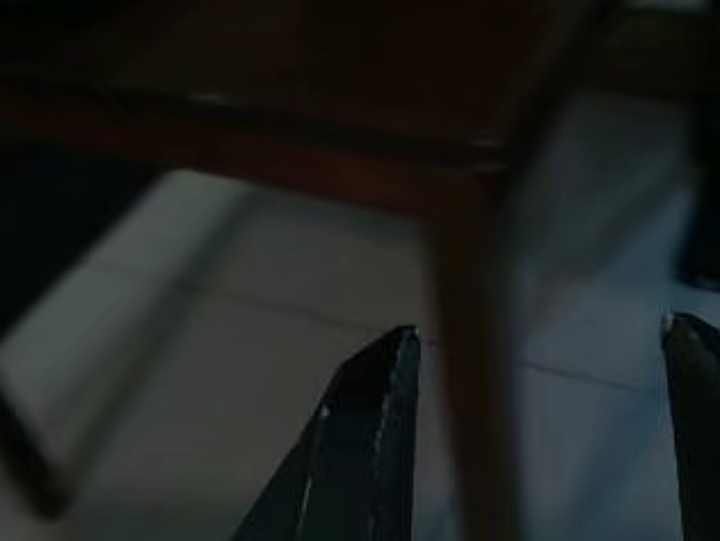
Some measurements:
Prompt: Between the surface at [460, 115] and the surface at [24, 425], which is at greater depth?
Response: surface at [24, 425]

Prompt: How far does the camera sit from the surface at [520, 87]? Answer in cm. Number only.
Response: 49.2

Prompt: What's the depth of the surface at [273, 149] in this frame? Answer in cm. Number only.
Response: 53.5

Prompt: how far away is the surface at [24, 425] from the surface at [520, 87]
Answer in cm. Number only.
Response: 79.2

